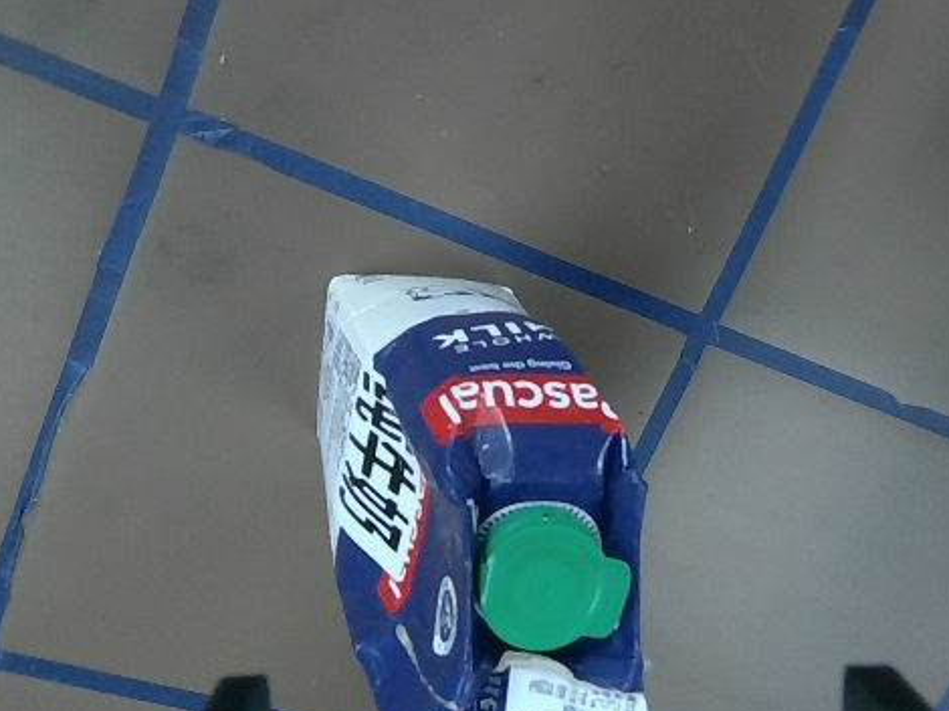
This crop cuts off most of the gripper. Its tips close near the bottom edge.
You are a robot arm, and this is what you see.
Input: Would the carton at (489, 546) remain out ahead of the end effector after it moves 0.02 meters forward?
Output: yep
